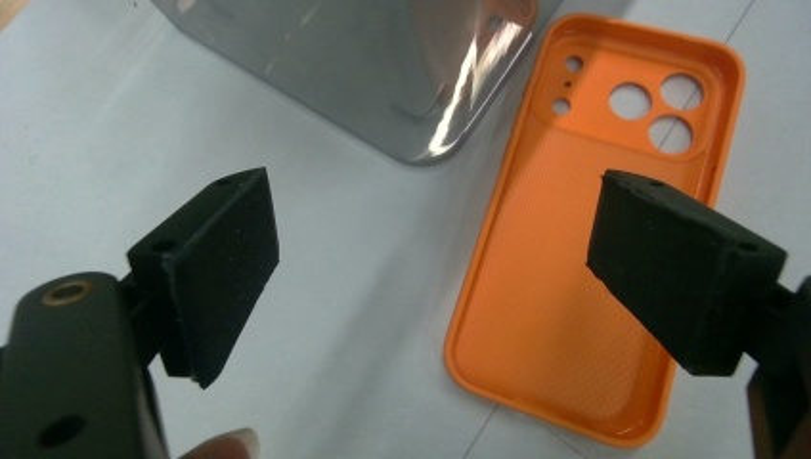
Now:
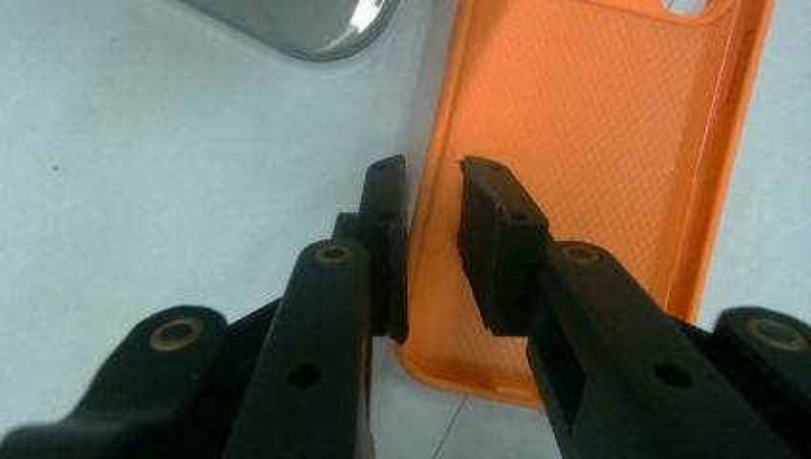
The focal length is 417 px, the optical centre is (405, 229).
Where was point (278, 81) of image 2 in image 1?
[388, 178]
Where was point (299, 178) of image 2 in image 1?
[393, 239]
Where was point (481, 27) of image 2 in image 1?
[523, 154]
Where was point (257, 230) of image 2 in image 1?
[361, 270]
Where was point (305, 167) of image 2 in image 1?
[398, 232]
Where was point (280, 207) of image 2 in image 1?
[378, 257]
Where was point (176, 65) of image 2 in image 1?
[328, 164]
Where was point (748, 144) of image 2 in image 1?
hidden
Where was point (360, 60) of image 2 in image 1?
[442, 169]
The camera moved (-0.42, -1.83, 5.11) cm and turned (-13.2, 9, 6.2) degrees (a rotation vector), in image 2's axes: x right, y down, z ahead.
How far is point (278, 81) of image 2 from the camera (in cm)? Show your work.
Same point in image 1: (388, 178)
Lens distortion: small
Corrected for the turn = (388, 178) rotated by (13.2, -9, -6.2) degrees = (307, 80)
Parallax in x = 307 - 278 = 29 px
Pixels from centre = 307 - 405 = -98 px
Depth = (focal length × move right - pixels from centre × move ahead) / parallax = (417 × (-0.42) - (-98) × 5.11) / 29 = (-175.14 - (-500.78)) / 29 = 325.64 / 29 = 11.2 cm
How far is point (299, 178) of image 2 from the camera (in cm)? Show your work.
Same point in image 1: (393, 239)
Lens distortion: small
Corrected for the turn = (393, 239) rotated by (13.2, -9, -6.2) degrees = (321, 146)
Parallax in y = 146 - 178 = -32 px
Pixels from centre = 146 - 229 = -83 px
Depth = (focal length × move down - pixels from centre × move ahead) / parallax = (417 × (-1.83) - (-83) × 5.11) / (-32) = (-763.11 - (-424.13)) / (-32) = -338.98 / (-32) = 10.6 cm
